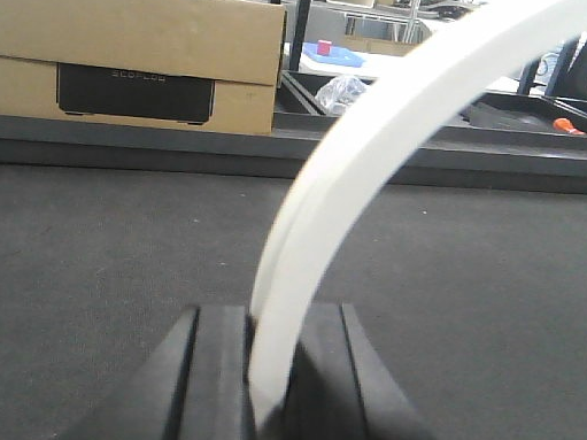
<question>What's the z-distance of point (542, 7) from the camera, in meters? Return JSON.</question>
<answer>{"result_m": 0.081}</answer>
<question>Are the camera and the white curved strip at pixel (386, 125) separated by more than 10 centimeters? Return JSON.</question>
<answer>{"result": false}</answer>
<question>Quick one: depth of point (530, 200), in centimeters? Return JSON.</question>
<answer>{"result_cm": 109.6}</answer>
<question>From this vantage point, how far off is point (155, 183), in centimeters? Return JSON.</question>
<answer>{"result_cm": 88.3}</answer>
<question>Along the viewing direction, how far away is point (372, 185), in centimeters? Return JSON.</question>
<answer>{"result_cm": 8.6}</answer>
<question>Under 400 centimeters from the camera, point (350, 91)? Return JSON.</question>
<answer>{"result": true}</answer>
